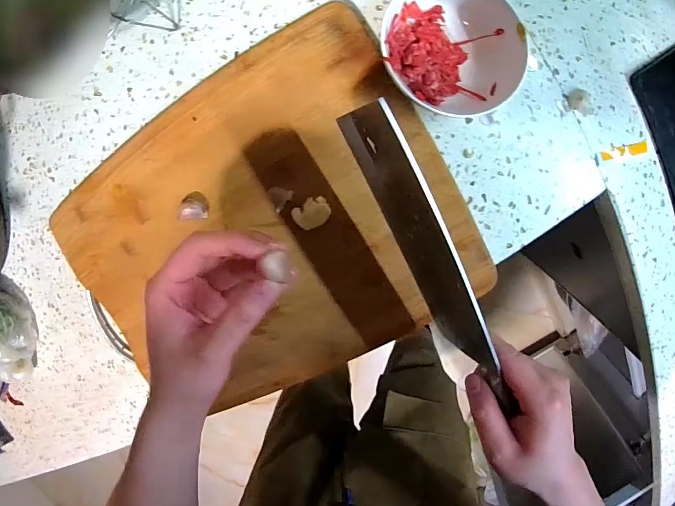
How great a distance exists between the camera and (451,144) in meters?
0.333

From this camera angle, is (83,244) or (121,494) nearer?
(121,494)

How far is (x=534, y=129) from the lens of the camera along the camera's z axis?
0.322 metres

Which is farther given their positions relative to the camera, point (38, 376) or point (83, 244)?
point (38, 376)

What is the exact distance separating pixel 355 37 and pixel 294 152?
0.368ft

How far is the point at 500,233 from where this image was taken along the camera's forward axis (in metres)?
0.353

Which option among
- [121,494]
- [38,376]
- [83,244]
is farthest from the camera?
[38,376]

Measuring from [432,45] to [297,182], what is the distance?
16.4cm

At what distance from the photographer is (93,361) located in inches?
17.15

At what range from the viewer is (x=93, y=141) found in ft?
1.163

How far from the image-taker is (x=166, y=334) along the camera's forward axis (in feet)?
0.744

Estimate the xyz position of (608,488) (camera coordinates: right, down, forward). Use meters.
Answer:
(0.637, 0.555, 0.642)

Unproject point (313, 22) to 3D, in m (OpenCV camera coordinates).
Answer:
(-0.019, -0.193, 0.293)

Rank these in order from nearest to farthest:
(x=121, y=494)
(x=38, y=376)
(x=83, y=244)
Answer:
(x=121, y=494) → (x=83, y=244) → (x=38, y=376)

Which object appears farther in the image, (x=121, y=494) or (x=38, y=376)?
(x=38, y=376)

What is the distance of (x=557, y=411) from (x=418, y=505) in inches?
12.65

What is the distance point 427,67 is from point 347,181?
118 mm

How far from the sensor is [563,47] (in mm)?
295

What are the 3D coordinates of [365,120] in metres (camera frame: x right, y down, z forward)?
(0.024, -0.109, 0.315)

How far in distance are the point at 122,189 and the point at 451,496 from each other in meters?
0.551

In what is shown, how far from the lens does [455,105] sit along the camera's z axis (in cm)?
29.6

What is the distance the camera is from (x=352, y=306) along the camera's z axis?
0.364 metres

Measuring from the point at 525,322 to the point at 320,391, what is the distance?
0.784 meters
